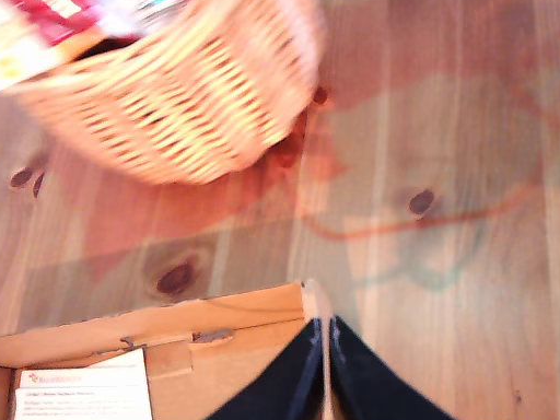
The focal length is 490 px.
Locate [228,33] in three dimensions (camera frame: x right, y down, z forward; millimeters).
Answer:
(-23, -77, 222)

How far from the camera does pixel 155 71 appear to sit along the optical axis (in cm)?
21.4

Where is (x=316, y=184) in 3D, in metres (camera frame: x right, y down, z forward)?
(0.022, -0.016, 0.301)

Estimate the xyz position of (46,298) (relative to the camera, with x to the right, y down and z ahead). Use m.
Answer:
(-0.146, 0.055, 0.319)

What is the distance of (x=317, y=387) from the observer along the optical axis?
112 millimetres

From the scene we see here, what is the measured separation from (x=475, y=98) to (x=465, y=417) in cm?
18.1

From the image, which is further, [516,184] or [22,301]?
[22,301]

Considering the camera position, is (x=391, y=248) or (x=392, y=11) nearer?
(x=391, y=248)

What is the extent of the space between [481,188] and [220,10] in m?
0.17

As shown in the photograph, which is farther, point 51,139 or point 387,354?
point 51,139

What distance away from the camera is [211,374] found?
27.0cm

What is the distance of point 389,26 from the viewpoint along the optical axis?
1.093 ft

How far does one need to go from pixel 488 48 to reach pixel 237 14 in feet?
0.56

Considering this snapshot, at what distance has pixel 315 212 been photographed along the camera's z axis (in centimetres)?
29.4

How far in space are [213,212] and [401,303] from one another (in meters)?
0.13

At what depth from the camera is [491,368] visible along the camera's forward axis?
237mm

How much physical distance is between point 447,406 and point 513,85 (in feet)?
0.62

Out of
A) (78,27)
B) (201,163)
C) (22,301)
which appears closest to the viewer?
(78,27)

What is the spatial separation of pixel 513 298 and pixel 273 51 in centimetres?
17.4

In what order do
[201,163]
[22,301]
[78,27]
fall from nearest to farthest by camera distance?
[78,27] → [201,163] → [22,301]

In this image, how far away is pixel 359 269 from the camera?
0.27 meters

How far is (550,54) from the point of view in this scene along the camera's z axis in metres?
0.29

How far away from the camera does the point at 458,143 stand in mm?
287
